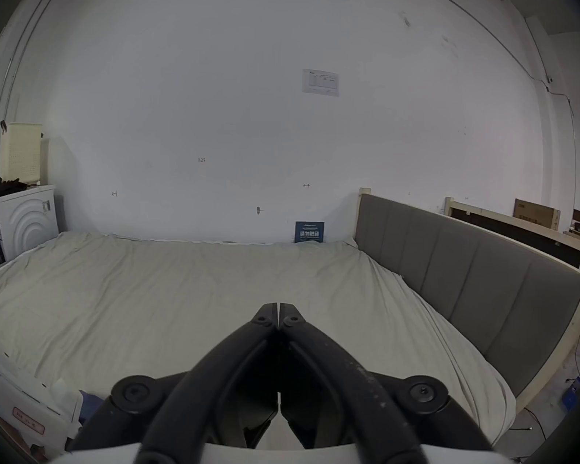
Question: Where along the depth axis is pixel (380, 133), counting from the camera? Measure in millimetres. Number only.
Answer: 1142

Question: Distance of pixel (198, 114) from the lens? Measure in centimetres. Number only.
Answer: 97.3

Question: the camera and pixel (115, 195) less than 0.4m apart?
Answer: no

